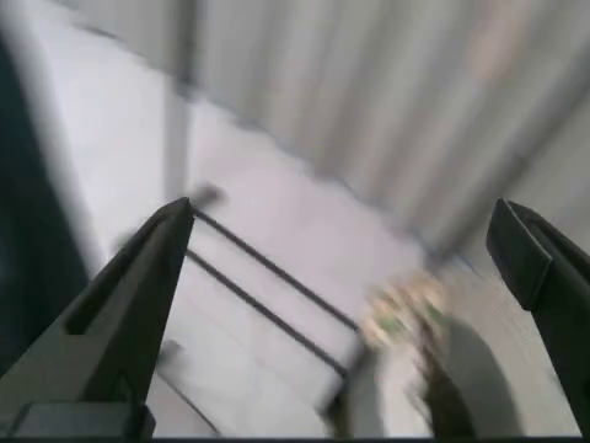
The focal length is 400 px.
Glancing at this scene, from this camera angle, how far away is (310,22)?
4.397 ft

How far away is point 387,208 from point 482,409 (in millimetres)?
846

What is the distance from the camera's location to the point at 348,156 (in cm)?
155.2

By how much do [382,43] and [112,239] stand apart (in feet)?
3.35

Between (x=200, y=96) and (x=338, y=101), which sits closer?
(x=338, y=101)

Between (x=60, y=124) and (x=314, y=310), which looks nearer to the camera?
(x=314, y=310)

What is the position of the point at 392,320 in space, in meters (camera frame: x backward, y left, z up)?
(-0.715, -0.178, -0.179)

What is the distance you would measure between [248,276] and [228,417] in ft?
1.34

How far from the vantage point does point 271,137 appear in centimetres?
171.6

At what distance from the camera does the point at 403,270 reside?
1407mm

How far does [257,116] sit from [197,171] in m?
0.40

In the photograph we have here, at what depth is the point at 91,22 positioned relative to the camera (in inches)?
76.16

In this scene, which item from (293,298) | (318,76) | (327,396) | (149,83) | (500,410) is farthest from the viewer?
(149,83)

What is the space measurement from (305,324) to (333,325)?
8.7 centimetres

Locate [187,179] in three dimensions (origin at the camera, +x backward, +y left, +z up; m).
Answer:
(-1.441, 0.382, 0.153)

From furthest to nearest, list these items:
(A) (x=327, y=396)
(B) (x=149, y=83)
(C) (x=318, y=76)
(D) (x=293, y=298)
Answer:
(B) (x=149, y=83) → (C) (x=318, y=76) → (D) (x=293, y=298) → (A) (x=327, y=396)

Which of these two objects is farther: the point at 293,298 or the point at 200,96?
the point at 200,96

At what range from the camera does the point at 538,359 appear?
0.76 meters

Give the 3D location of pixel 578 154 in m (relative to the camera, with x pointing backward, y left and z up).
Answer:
(-1.066, -0.793, 0.187)

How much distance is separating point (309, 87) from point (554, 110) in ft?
2.68

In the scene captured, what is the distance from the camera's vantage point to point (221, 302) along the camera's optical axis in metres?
1.15

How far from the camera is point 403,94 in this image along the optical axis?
1.27 meters

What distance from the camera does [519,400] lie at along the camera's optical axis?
2.596 ft
